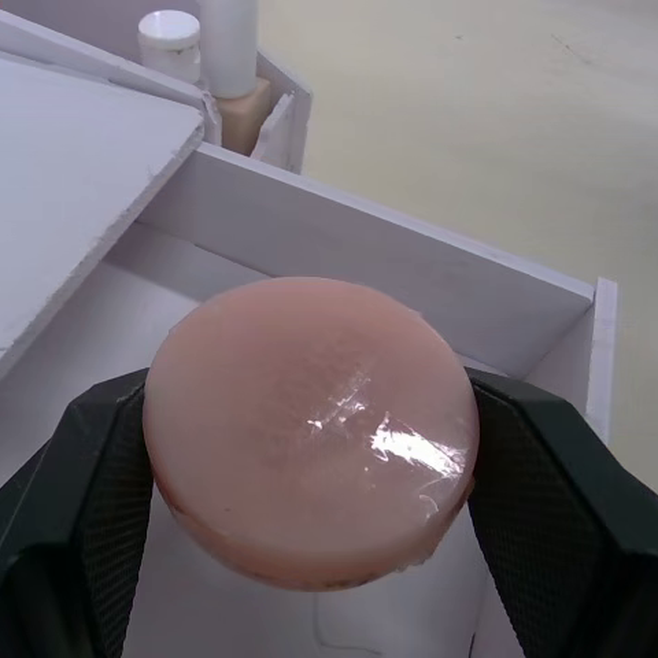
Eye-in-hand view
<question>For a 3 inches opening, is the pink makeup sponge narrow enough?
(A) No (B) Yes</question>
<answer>(B)</answer>
